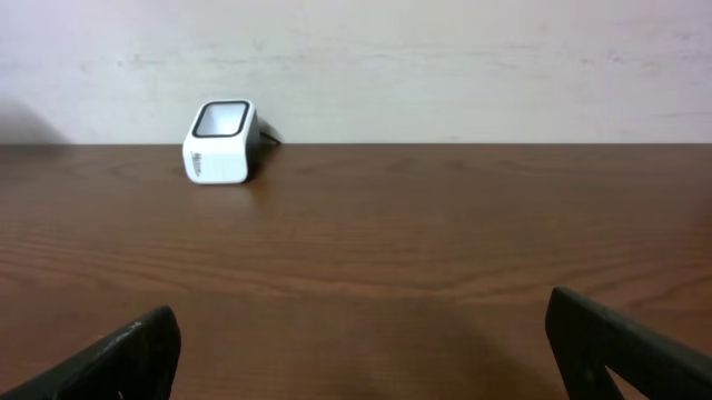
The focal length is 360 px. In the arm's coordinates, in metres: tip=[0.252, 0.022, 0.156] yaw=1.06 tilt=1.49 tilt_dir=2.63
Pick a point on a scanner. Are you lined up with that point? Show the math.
Scanner: pixel (220, 141)
Going straight down, the gripper lands: below the picture
Offset right in the picture ≈ -0.181 m
Offset up in the picture ≈ 0.388 m
Picture right, in the arm's axes = (cos(yaw), sin(yaw)) = (cos(1.06), sin(1.06)) = (0.489, 0.872)
Picture up, in the arm's axes = (-sin(yaw), cos(yaw)) = (-0.872, 0.489)
Move = offset right × picture right + offset up × picture up = -0.181 × (0.489, 0.872) + 0.388 × (-0.872, 0.489) = (-0.427, 0.032) m
Target = tip + move = (0.252, 0.022) + (-0.427, 0.032) = (-0.175, 0.054) m
Length of the move = √((-0.427)² + 0.032²) = 0.428 m
Lined up (within 0.02 m)? 0.428 ≥ 0.02, so no
